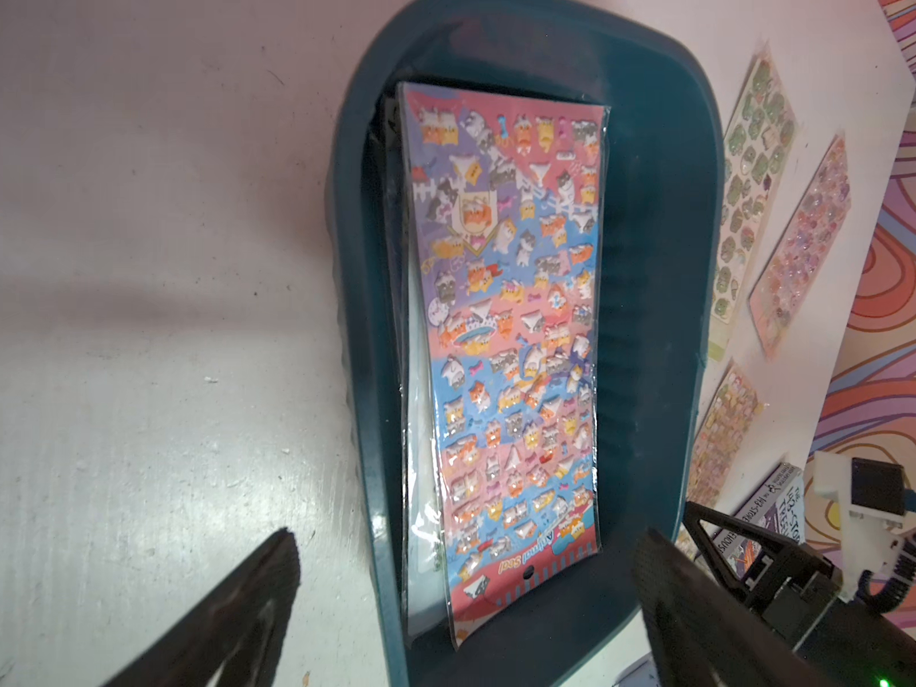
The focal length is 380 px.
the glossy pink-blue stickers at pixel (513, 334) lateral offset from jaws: 2.2 cm right
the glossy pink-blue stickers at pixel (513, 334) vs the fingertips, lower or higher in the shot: higher
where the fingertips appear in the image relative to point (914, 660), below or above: above
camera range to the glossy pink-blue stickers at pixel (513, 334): 16.9 cm
